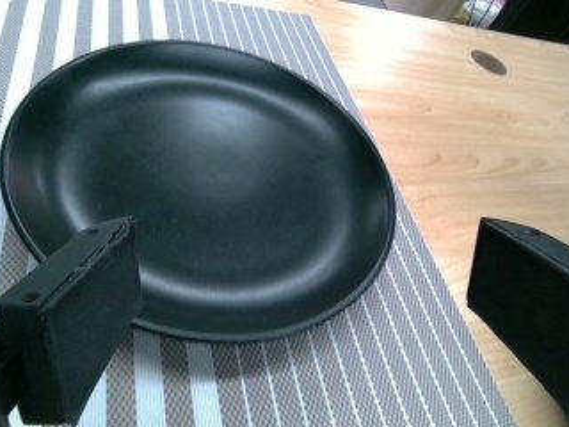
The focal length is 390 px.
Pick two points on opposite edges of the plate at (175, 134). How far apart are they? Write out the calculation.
True size ≈ 19.8 cm
Edge pixels: (41, 82), (357, 294)
Size in pixels = √((357 − 41)² + (294 − 82)²) = 381 px
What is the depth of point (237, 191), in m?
0.23
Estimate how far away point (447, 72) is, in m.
0.42
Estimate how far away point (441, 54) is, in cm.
44.4
